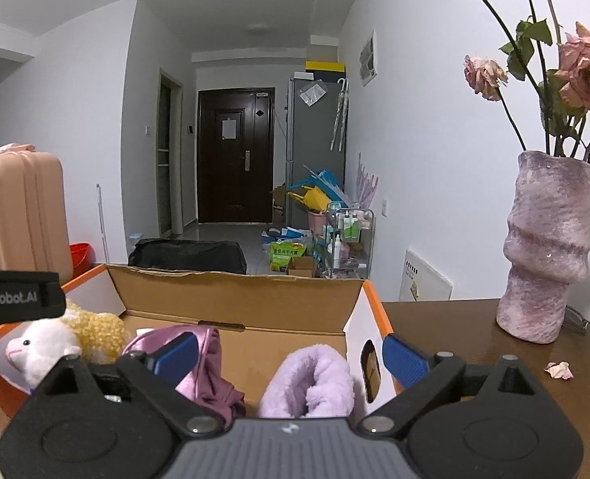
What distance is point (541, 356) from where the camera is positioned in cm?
25.8

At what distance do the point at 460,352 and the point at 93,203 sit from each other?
2905 millimetres

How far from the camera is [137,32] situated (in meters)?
2.046

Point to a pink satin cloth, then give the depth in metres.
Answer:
[206, 361], 0.153 metres

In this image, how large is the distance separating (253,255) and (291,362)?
299.1 cm

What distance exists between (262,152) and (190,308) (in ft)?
14.438

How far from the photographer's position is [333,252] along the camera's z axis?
1933 mm

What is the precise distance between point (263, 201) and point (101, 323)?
4.515 m

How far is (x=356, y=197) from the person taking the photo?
2.321m

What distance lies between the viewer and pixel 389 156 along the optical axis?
5.242ft

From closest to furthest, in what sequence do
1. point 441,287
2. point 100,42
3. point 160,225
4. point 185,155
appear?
point 441,287 → point 100,42 → point 160,225 → point 185,155

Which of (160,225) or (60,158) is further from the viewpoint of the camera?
(160,225)

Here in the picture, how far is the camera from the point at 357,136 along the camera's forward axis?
231.8 centimetres

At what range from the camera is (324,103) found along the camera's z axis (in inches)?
104.51

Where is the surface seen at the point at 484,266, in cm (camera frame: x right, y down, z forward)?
(54.7, 6.7, 74.0)

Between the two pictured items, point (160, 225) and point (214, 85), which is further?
point (214, 85)

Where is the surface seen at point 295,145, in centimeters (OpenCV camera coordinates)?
(0.9, -88.8, 275.4)

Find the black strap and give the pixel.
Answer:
[11,297]

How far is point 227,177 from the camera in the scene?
4.538 meters
